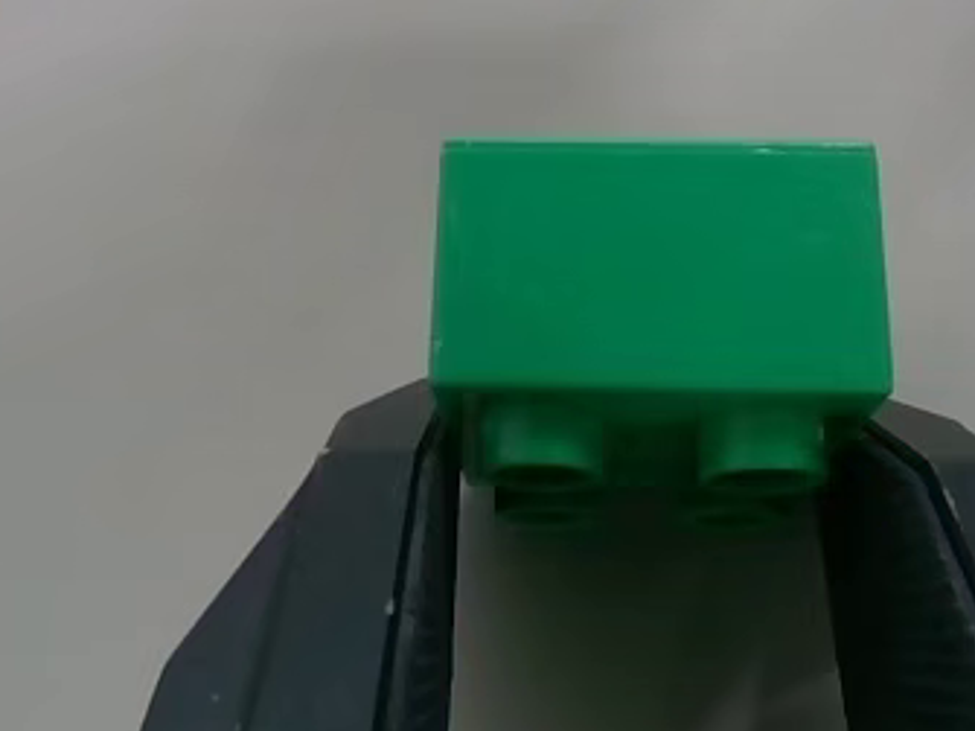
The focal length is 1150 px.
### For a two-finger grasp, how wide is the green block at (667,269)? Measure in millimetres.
Roughly 33 mm

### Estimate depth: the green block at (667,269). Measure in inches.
Roughly 3.3 in

